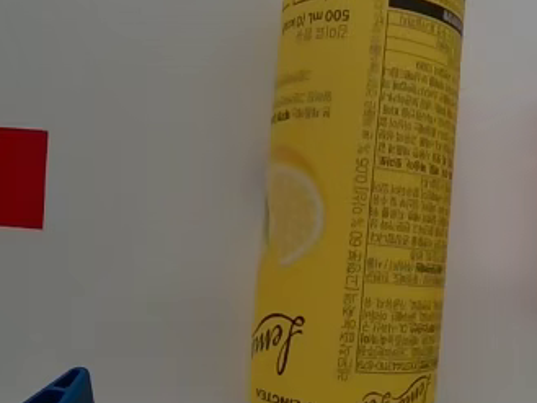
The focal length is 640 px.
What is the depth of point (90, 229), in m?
0.232
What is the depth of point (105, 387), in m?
0.230
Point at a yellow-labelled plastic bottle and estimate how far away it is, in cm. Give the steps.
Location: (350, 296)
Opposite edges: (265, 246), (444, 261)
Size in pixels = sqrt((444 - 265)^2 + (261 - 246)^2) = 180 px
True size: about 5.7 cm
Depth = focal length * true size / size in pixels = 640 * 5.7 / 180 = 20.3 cm
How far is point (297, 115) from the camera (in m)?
0.199
